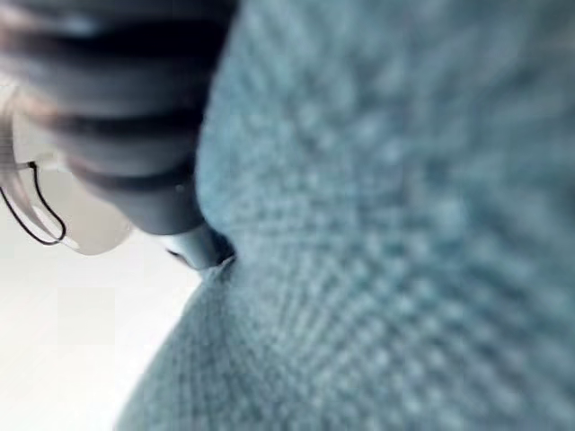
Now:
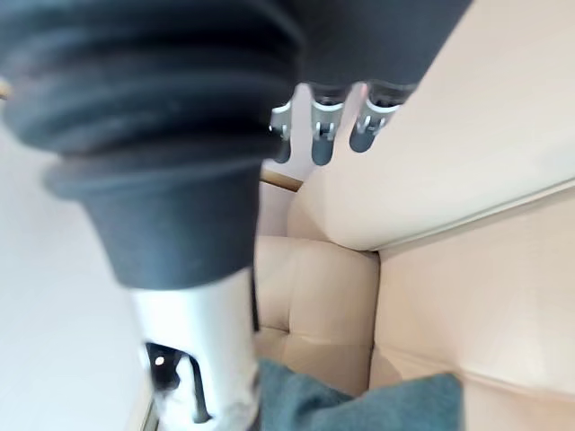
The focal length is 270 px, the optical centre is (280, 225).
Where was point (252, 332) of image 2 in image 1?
on the gripper
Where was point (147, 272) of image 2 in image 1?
moved
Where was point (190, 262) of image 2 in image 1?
moved
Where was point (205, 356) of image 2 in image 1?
moved
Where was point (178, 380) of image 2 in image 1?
moved
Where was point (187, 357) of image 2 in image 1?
moved
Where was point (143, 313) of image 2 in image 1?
on the gripper
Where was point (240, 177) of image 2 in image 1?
on the gripper
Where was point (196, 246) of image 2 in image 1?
moved
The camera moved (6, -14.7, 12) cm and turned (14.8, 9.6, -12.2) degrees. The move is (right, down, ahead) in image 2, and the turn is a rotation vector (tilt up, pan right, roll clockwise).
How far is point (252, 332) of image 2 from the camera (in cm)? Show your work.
In image 1: it moves with the camera, so can't triangulate
Estimated depth ≈ 8.0 cm
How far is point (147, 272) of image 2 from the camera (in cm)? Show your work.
In image 1: it moved, so can't triangulate
Estimated depth ≈ 6.3 cm
